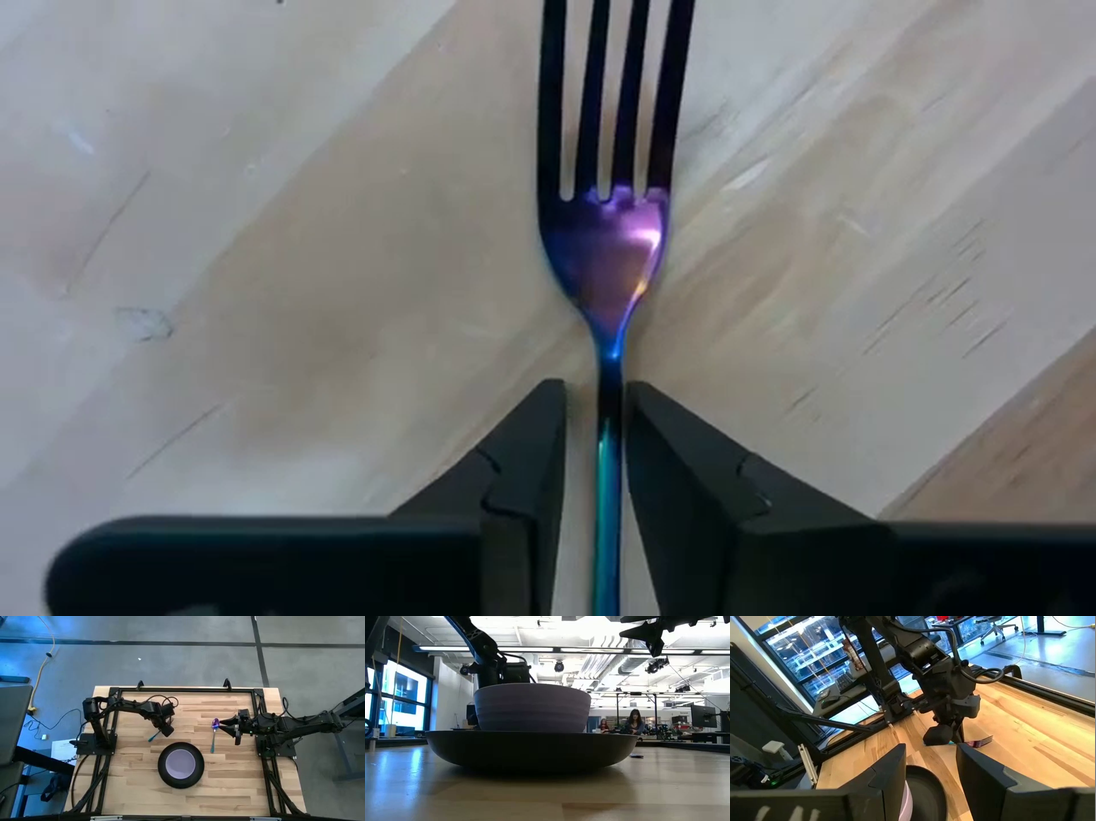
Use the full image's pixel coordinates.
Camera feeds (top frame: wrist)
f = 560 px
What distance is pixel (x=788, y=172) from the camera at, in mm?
101 millimetres
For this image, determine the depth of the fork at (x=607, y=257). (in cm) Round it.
10 centimetres
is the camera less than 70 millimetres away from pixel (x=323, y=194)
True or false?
false
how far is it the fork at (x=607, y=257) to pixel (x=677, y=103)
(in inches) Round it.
1 inch
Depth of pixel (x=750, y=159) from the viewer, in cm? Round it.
10 centimetres
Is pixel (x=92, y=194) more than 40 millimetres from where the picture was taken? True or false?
true
